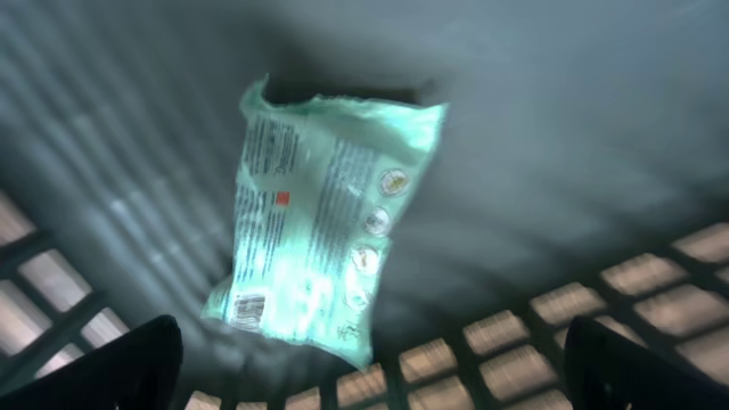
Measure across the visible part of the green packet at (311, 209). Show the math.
True size ≈ 11.5 cm
Opposite edges: (273, 336), (346, 98)
Size in the image = sqrt((346 - 273)^2 + (336 - 98)^2) = 249 px
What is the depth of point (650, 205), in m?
0.180
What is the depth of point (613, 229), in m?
0.183
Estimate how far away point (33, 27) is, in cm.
14.1
